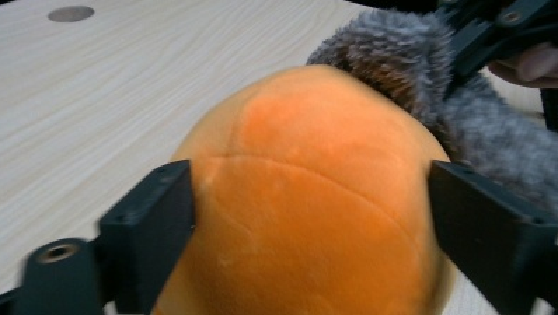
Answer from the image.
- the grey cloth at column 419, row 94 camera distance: 12.0 centimeters.
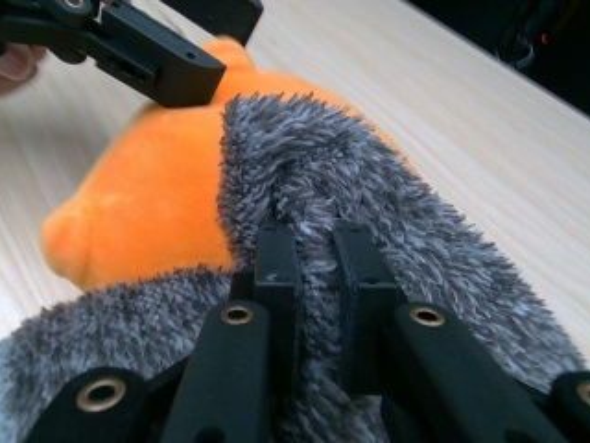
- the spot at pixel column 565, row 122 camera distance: 41.6 centimeters.
